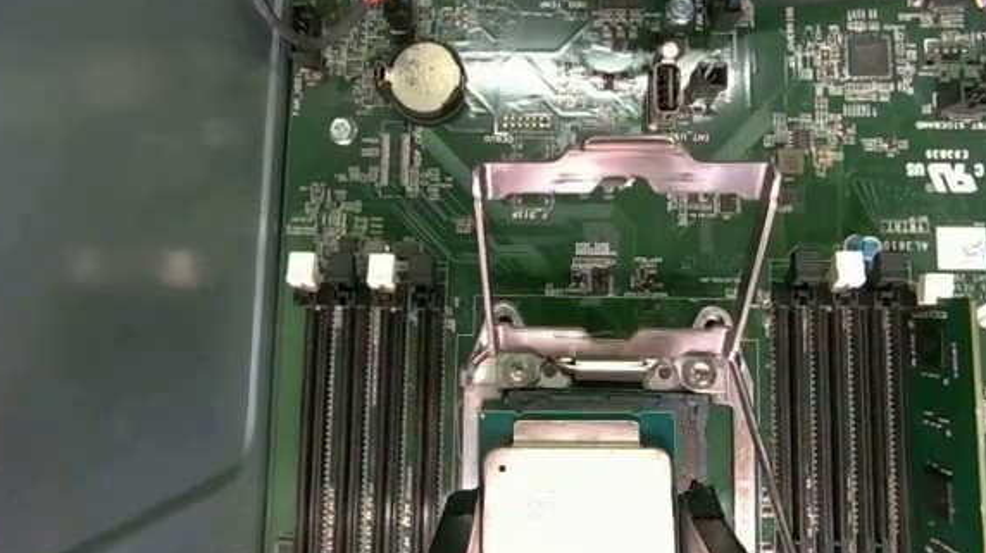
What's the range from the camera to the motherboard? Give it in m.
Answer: 0.185 meters
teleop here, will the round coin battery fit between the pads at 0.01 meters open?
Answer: no
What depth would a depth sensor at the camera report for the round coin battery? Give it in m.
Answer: 0.187 meters
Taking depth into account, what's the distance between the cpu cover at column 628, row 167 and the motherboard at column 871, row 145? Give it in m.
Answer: 0.090 meters
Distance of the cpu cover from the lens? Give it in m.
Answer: 0.136 meters
